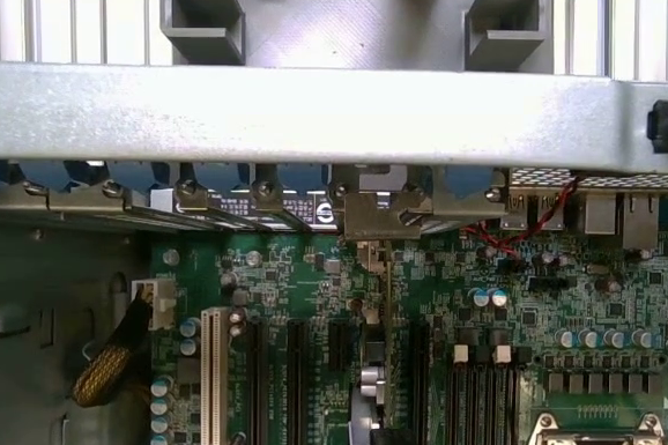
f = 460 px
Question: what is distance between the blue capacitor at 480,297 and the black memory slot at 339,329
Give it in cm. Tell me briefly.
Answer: It's about 7.2cm.

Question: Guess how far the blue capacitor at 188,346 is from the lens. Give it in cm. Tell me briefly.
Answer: Estimated at 22.5cm.

